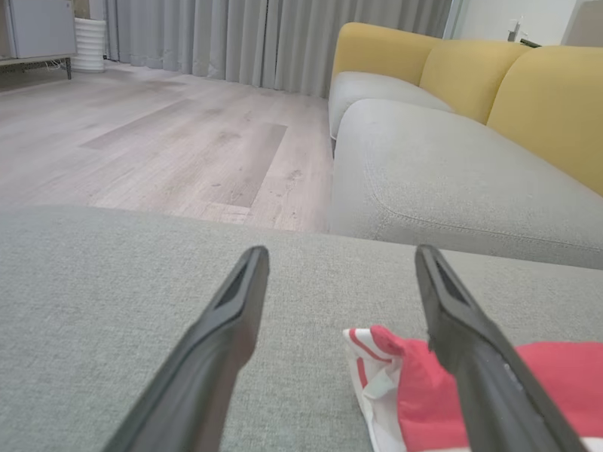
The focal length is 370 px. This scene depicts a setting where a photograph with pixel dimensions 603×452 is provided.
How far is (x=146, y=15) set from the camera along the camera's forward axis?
3253 millimetres

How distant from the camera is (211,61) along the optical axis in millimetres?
3384

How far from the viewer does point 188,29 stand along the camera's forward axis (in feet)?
10.78

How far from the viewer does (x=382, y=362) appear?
6.87 inches

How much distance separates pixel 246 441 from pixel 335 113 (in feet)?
6.08

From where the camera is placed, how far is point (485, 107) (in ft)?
4.92

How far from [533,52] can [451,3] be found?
7.420 ft

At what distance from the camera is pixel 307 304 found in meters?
0.25

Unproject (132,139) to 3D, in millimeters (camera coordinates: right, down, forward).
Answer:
(-713, -367, 1628)

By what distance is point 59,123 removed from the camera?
1694mm

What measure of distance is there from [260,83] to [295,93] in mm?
332

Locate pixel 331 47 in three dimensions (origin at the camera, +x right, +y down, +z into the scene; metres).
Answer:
(0.268, -1.604, 3.274)

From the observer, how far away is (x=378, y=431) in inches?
6.51

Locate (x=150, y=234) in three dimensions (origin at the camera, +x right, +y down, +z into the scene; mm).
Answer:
(-129, 7, 329)

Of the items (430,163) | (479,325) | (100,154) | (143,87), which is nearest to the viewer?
(479,325)

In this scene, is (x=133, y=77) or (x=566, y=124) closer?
(x=566, y=124)

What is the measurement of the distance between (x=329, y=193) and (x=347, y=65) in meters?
1.59

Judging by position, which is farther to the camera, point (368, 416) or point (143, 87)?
point (143, 87)

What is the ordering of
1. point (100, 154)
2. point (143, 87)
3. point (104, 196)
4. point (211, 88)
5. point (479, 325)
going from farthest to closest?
point (211, 88), point (143, 87), point (100, 154), point (104, 196), point (479, 325)

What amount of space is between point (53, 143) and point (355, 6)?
2.68m

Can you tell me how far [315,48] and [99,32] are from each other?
167.2 centimetres

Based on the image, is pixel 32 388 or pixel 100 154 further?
pixel 100 154

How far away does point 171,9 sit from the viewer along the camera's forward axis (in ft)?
10.56
